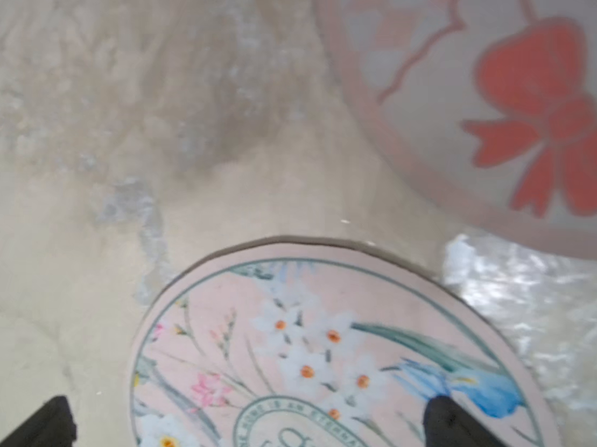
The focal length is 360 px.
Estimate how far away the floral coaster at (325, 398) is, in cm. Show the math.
Real size ≈ 16.9 cm
Opposite edges: (130, 389), (539, 389)
Size in the image = 539 - 130 = 409 px
Depth = focal length × real size / size in the image = 360 × 16.9 / 409 = 14.9 cm
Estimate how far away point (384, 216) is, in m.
0.125
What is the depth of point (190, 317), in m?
0.159
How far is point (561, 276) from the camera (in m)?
0.113
